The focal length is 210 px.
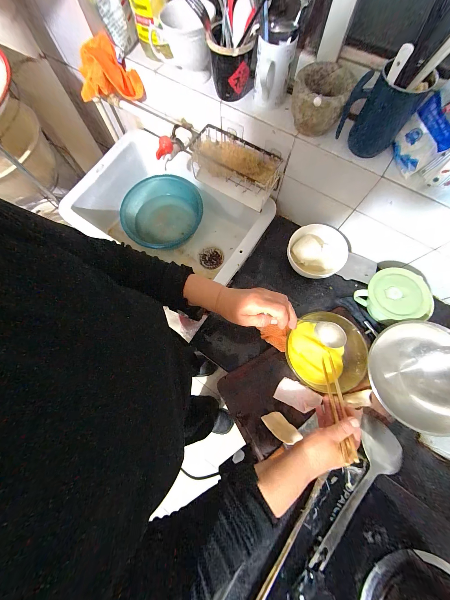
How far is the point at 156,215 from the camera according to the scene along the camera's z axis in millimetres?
825

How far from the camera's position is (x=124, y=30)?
535 mm

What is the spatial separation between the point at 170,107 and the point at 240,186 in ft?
1.035

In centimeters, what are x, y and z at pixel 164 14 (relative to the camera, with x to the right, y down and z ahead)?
(-12.6, -59.4, 43.4)

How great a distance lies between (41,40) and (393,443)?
1522 mm

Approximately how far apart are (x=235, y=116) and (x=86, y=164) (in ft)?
2.368

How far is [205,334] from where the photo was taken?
611 mm

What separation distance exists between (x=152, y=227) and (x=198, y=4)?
56.3cm

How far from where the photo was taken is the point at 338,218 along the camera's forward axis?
57.0 cm

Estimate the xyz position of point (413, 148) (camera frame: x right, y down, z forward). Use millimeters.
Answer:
(366, -295, 406)

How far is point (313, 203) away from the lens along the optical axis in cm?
58.0

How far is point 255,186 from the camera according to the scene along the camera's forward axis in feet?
1.858

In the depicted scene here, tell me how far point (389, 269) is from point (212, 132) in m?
0.585

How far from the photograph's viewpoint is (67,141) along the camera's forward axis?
0.794 m

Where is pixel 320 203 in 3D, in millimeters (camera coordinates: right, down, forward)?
(259, -263, 566)

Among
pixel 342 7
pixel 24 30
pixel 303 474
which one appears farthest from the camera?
pixel 24 30

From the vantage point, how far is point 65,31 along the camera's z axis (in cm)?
59.9

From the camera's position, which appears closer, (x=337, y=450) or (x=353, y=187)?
(x=337, y=450)

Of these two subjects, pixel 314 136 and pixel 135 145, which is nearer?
pixel 314 136

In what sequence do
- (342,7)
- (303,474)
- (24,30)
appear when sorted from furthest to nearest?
1. (24,30)
2. (342,7)
3. (303,474)

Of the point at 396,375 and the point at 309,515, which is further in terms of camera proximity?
the point at 396,375

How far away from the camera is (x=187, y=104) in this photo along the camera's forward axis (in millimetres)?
557

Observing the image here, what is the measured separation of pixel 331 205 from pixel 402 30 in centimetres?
29.9
